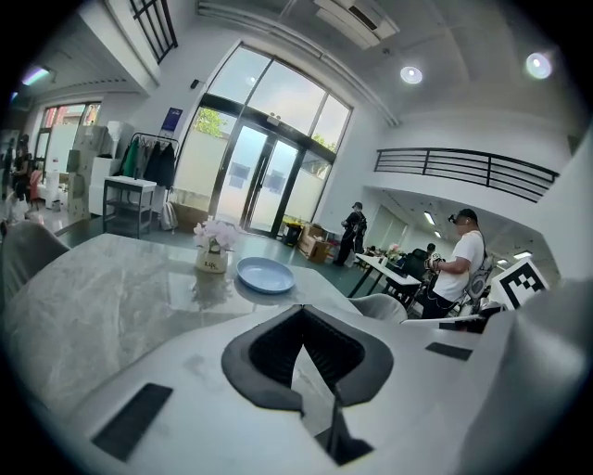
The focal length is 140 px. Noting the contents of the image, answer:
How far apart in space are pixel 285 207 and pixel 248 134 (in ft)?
6.101

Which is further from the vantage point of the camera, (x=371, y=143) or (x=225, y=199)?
(x=371, y=143)

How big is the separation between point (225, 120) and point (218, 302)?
3.429 m

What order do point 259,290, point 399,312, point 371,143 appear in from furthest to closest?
point 371,143, point 399,312, point 259,290

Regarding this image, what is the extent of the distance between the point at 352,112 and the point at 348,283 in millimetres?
4607

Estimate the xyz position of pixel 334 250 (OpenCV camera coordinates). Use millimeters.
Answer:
(874, 322, 3314)

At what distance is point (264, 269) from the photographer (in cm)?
62.6

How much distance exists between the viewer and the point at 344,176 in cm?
355.0

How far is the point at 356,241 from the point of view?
10.525 feet

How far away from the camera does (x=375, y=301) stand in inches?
27.23

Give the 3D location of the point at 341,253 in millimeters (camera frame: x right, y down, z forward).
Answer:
(1076, 406, 3438)

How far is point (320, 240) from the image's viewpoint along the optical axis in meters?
3.086

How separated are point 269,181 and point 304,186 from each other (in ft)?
3.094

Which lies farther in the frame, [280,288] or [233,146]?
[233,146]

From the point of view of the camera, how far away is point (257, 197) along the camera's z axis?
3.039m

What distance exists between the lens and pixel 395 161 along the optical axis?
10.423ft

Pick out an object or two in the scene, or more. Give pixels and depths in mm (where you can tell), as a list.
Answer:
- desk (102, 297)
- white flower pot (212, 263): 447 mm

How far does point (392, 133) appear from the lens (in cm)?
329.8
